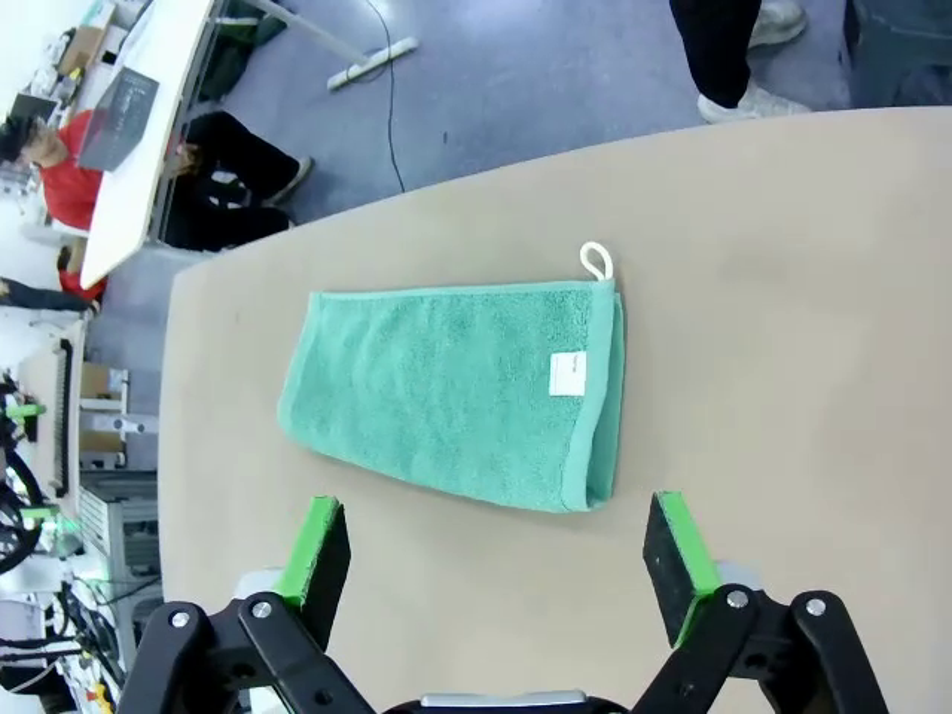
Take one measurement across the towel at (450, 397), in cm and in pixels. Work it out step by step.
Real size ~ 17.3 cm
Edges: (445, 493), (457, 288)
Size in the image = sqrt((457 - 445)**2 + (493 - 288)**2) = 205 px
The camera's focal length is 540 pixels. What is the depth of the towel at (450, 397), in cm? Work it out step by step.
Depth = focal length * real size / size in the image = 540 * 17.3 / 205 = 45.6 cm
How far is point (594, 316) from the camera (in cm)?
37.6
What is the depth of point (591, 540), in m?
0.372
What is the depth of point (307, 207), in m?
2.122
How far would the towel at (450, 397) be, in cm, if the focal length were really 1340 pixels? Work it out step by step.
Depth = focal length * real size / size in the image = 1340 * 17.3 / 205 = 113.1 cm
